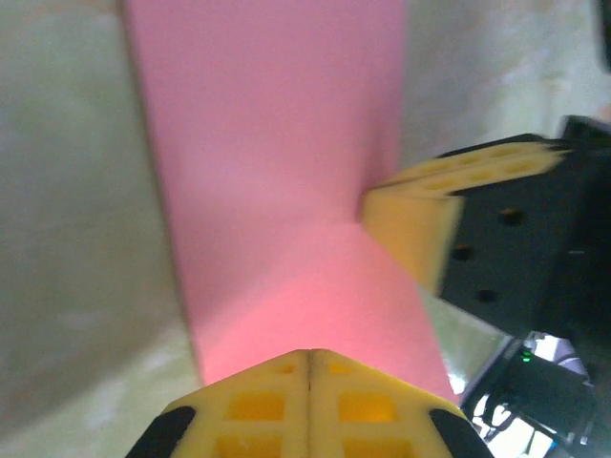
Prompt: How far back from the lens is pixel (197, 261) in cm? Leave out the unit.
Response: 10.0

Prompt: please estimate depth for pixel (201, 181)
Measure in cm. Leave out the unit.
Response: 9.5

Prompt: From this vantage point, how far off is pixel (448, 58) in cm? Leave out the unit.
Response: 16.2

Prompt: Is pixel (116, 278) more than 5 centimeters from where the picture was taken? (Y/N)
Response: Y

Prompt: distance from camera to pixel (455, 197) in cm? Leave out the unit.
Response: 11.1

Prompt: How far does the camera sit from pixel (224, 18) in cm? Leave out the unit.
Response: 8.8

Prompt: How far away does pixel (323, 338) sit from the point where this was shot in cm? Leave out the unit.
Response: 15.1

